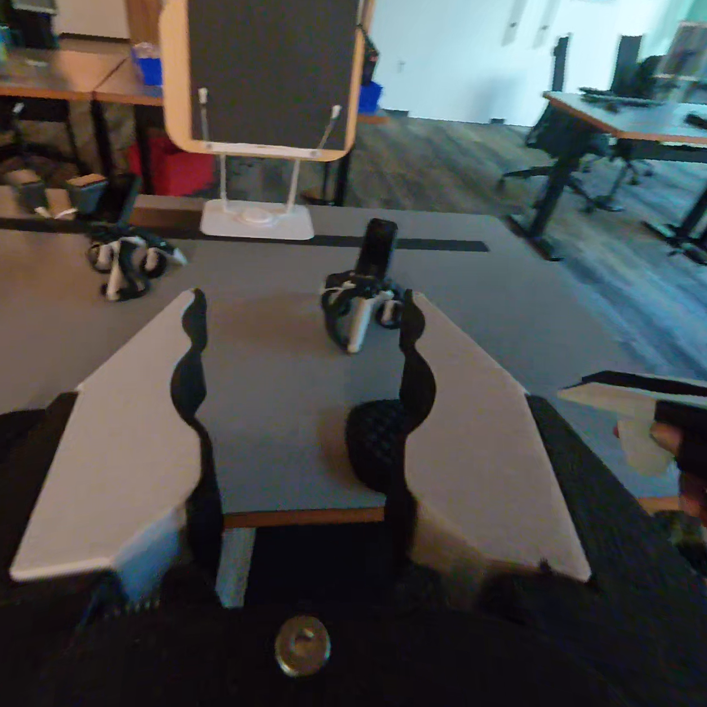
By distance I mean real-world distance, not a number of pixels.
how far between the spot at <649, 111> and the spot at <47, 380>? The estimated distance from the spot at <47, 380> to the spot at <649, 111> is 3.228 meters.
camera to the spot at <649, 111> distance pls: Measured from the camera, the spot at <649, 111> is 2.662 meters away.
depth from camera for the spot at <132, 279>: The camera sees the spot at <132, 279> at a depth of 0.645 meters.
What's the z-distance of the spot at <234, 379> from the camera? From where the picture was taken, the spot at <234, 379> is about 0.587 meters away.
